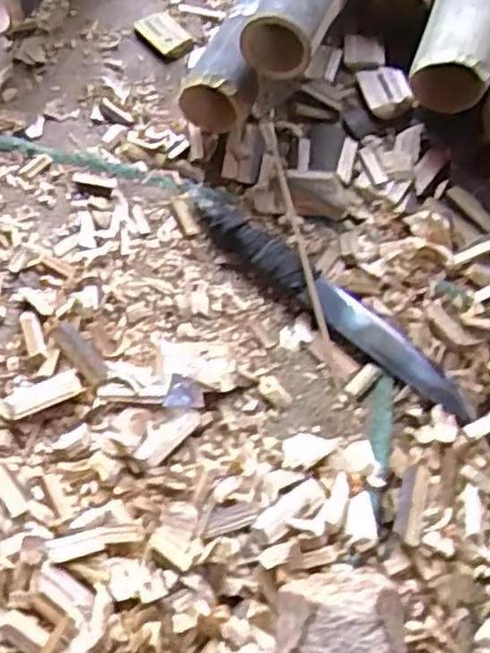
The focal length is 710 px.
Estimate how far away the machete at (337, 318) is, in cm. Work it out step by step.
Edges: (188, 197), (473, 417)
Actual size ≈ 29.4 cm
Size in pixels = √((473 − 188)² + (417 − 197)²) = 360 px
Distance from the camera = focal length × actual size / size in pixels = 710 × 29.4 / 360 = 58.0 cm
